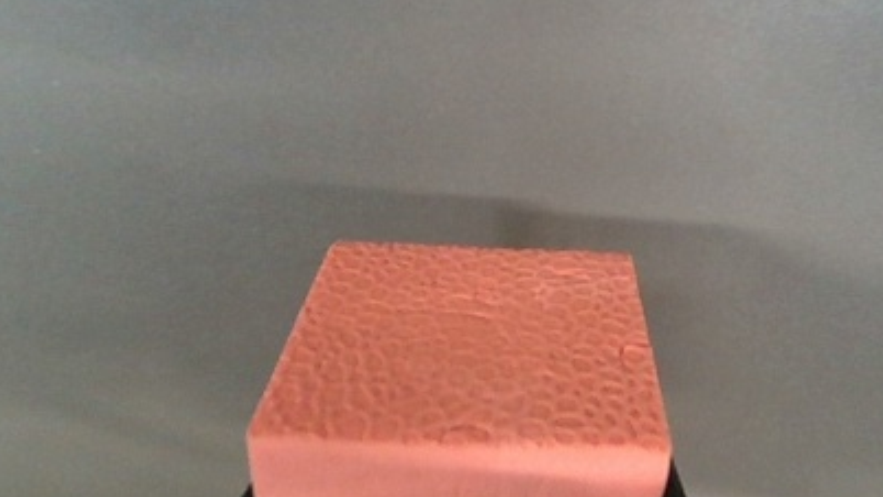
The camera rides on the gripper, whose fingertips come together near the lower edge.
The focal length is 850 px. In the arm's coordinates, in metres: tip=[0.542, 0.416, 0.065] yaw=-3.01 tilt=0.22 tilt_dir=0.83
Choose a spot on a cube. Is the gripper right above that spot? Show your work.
Cube: pixel (455, 469)
Where the gripper would land: (470, 484)
Offset right in the image ≈ 0.006 m
Offset up in the image ≈ 0.027 m
Image right, in the arm's axes = (cos(yaw), sin(yaw)) = (cos(-3.01), sin(-3.01)) = (-0.991, -0.131)
Image up, in the arm's axes = (-sin(yaw), cos(yaw)) = (0.131, -0.991)
Move = offset right × image right + offset up × image up = 0.006 × (-0.991, -0.131) + 0.027 × (0.131, -0.991) = (-0.002, -0.028) m
New position = tip + move = (0.542, 0.416) + (-0.002, -0.028) = (0.540, 0.388) m
Length of the move = √((-0.002)² + (-0.028)²) = 0.028 m
Lined up (within 0.02 m)? 0.028 ≥ 0.02, so no
